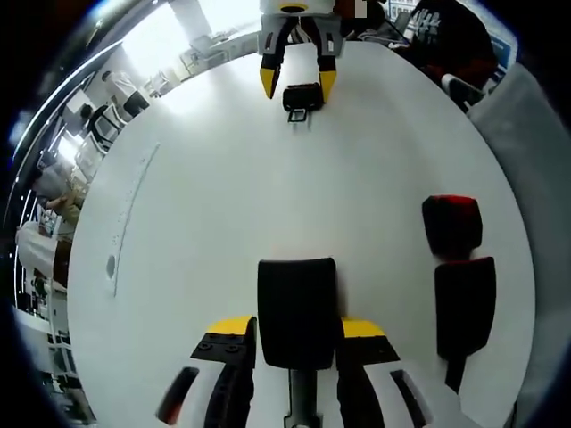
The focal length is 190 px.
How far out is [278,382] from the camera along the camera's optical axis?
0.106m

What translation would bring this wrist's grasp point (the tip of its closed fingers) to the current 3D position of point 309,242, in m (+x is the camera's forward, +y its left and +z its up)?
(0.026, -0.008, 0.047)

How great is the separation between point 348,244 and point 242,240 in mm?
85

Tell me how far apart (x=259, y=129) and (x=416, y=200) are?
0.184 m

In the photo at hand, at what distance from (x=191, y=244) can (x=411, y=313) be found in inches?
7.72

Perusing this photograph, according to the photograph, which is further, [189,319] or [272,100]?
[272,100]

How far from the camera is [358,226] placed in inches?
5.49

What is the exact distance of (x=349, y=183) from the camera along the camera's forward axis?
154 mm

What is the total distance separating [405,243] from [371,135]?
0.387 feet

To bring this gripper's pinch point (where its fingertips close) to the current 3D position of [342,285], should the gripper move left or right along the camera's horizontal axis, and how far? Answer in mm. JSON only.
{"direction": "right", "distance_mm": 30}

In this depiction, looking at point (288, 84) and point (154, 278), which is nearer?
point (154, 278)

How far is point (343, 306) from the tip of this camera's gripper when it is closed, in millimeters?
31

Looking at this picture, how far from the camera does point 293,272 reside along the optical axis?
0.110m

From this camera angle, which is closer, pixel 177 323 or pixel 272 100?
pixel 177 323

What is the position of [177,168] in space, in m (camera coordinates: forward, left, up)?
(0.206, 0.153, 0.076)

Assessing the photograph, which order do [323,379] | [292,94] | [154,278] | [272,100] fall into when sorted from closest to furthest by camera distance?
[323,379]
[154,278]
[292,94]
[272,100]

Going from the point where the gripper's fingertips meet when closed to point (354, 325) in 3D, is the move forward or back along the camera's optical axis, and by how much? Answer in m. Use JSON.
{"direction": "back", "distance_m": 0.028}

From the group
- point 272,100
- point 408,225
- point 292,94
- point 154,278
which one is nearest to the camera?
point 408,225

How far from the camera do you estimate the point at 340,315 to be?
0.390 feet

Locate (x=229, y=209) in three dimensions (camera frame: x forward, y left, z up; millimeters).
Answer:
(165, 59, 16)

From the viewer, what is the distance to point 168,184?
200mm

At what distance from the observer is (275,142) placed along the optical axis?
187 mm

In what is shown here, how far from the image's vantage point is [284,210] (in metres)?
0.155

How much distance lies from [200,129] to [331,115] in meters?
0.188

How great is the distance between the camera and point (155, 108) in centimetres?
35.7

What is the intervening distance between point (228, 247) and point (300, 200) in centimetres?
7.2

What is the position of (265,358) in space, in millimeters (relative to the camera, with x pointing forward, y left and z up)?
(97, 18, -83)
